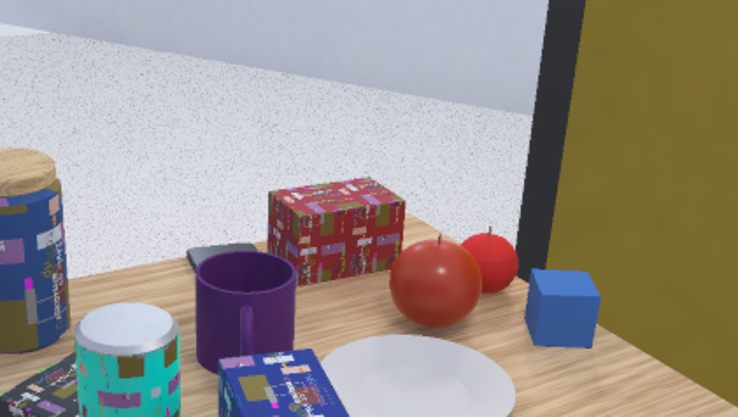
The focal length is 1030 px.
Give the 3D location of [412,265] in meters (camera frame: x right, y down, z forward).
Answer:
(0.038, 0.050, 0.892)

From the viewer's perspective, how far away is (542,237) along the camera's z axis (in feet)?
8.314

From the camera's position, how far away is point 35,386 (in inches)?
29.28

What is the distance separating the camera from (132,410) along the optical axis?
63.2 centimetres

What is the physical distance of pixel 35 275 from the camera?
2.665ft

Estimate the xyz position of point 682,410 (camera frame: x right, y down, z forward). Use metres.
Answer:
(0.250, 0.162, 0.821)

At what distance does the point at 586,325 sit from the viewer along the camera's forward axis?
897mm

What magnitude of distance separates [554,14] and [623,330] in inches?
50.16

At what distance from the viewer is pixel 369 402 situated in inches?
31.28

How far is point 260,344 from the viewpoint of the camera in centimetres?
81.3

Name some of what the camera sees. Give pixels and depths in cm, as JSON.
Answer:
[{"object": "jar", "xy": [11, 249], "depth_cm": 79.4}, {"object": "block", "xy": [561, 309], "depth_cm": 89.1}, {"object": "can", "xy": [128, 402], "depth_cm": 63.0}]

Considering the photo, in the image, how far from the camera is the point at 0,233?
0.787m
